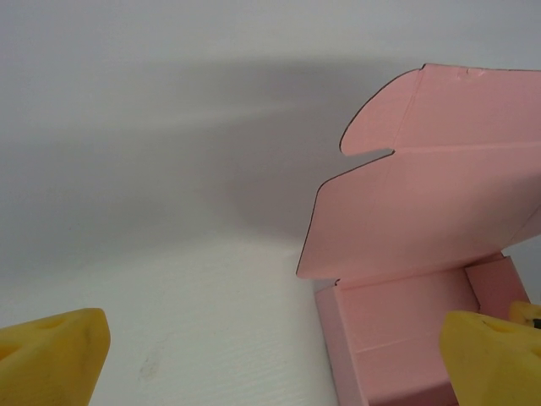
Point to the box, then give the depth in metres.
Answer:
(423,211), 0.189 metres

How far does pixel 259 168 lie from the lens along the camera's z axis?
27.4 centimetres

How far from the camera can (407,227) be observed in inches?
7.72

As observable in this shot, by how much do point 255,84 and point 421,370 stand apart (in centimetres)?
27.3

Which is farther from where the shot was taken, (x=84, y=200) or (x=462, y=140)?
(x=84, y=200)

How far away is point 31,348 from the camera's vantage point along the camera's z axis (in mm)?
69

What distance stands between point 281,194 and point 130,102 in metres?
0.142

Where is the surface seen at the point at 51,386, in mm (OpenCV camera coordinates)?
(-48, 41, 73)

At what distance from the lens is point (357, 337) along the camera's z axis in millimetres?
248

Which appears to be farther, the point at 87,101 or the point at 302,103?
the point at 302,103

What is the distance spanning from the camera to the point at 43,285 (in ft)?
0.687

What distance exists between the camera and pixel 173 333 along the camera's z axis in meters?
0.219

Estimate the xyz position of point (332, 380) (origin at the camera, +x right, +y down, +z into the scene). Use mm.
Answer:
(46, 126, 234)

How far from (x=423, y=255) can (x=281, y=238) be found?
0.336 feet

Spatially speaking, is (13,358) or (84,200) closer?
(13,358)

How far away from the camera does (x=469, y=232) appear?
220mm

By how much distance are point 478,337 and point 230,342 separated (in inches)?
7.05

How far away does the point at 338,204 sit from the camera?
164 millimetres
